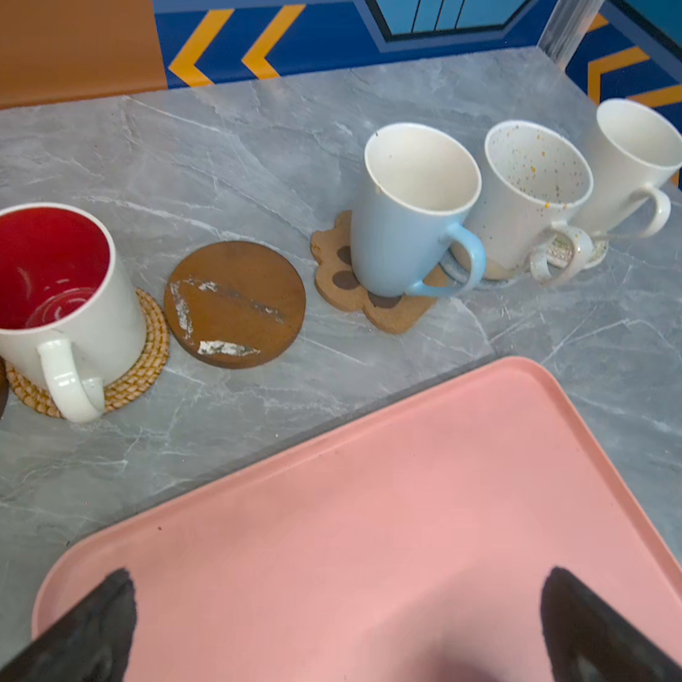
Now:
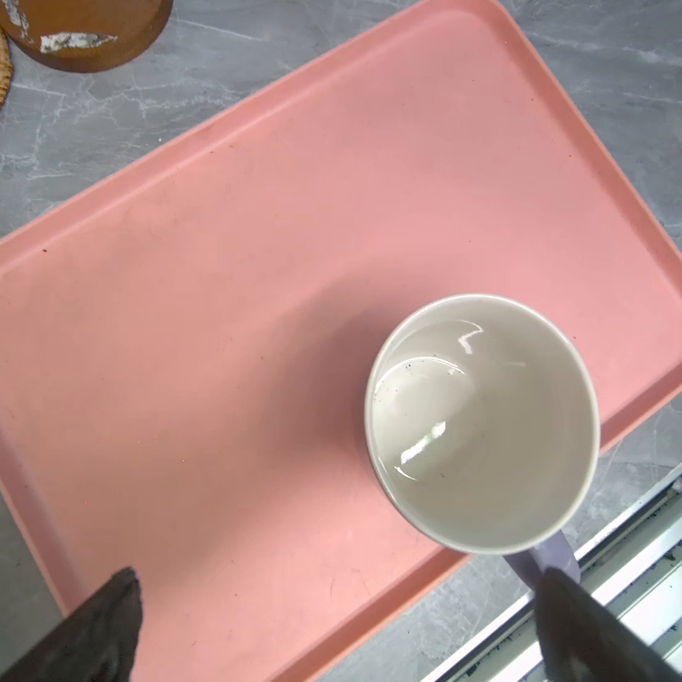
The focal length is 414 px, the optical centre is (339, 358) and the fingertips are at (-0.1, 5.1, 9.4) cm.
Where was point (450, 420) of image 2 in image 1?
out of view
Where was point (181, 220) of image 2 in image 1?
[285, 516]
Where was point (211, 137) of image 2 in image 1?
[322, 445]
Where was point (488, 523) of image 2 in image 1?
out of view
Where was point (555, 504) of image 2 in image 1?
out of view
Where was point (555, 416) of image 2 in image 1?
out of view
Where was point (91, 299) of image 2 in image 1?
[193, 586]
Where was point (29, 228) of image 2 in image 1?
[157, 511]
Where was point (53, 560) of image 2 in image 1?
out of view
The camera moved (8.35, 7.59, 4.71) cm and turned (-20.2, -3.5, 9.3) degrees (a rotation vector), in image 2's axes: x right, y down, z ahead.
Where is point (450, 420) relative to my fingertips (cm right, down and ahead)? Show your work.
Match in image 1: out of view, so can't triangulate
Estimated depth ≈ 22.8 cm
Right of the camera ≈ 6.1 cm
Down from the camera ≈ 3.2 cm
From the fingertips = (right, down, depth) - fingertips = (6.1, 3.2, 22.8) - (-0.1, 5.1, 9.4) = (6.2, -1.9, 13.4) cm
If I closed now, would that point be between the fingertips? no
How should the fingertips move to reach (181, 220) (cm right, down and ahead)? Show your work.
Match in image 1: (285, 516)
Lens distortion: small, but non-square pixels can throw off triangulation
Estimated depth ≈ 24.3 cm
Right of the camera ≈ -9.3 cm
Down from the camera ≈ -7.6 cm
From the fingertips = (right, down, depth) - fingertips = (-9.3, -7.6, 24.3) - (-0.1, 5.1, 9.4) = (-9.2, -12.7, 14.9) cm
If I closed now, would that point be between the fingertips? no
